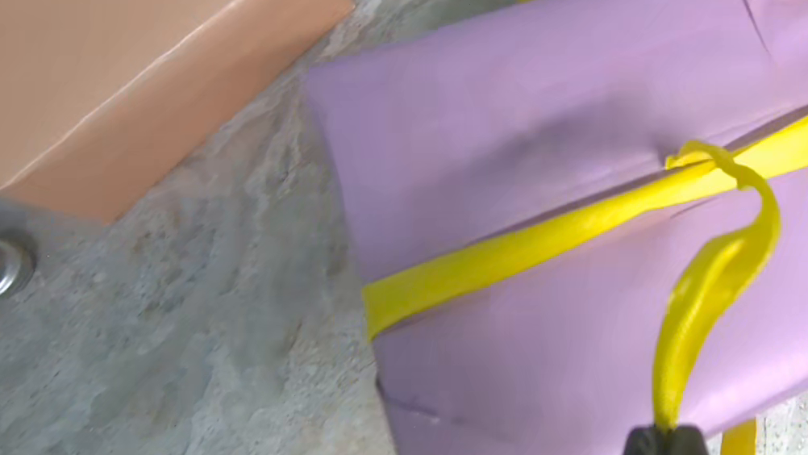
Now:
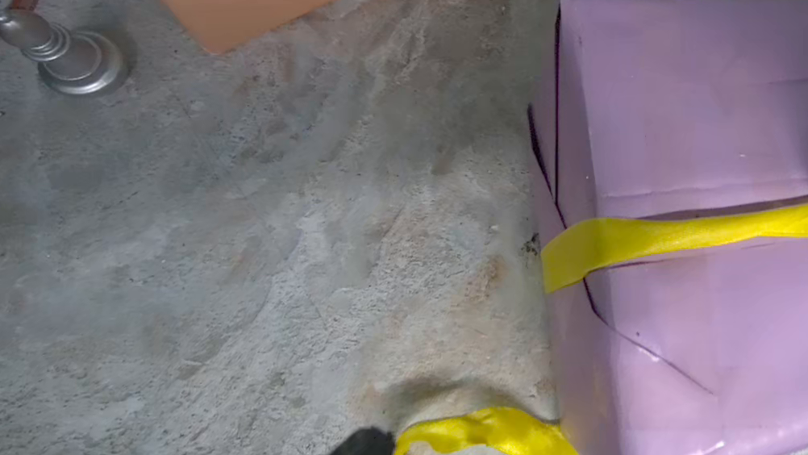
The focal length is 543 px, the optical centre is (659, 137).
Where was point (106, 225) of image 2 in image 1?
[36, 410]
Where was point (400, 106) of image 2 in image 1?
[285, 220]
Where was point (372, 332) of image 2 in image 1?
[295, 446]
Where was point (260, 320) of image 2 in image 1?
out of view
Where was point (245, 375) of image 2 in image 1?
out of view
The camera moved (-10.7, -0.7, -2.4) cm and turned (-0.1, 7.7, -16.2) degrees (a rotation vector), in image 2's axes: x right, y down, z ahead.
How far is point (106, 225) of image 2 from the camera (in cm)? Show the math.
In image 1: (36, 410)
Lens distortion: small, but non-square pixels can throw off triangulation
Estimated depth ≈ 23.7 cm
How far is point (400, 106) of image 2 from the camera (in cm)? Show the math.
In image 1: (285, 220)
Lens distortion: small
Corrected for the turn = (285, 220) rotated by (0.1, -7.7, 16.2) degrees = (157, 98)
Parallax in x = 157 − 400 = -243 px
Pixels from centre = 157 − 659 = -502 px
Depth = (focal length × move right − pixels from centre × move ahead) ÷ parallax = (543 × (-10.7) − (-502) × (-2.4)) ÷ (-243) = (-5810.1 − 1204.8) ÷ (-243) = -7014.9 ÷ (-243) = 28.9 cm
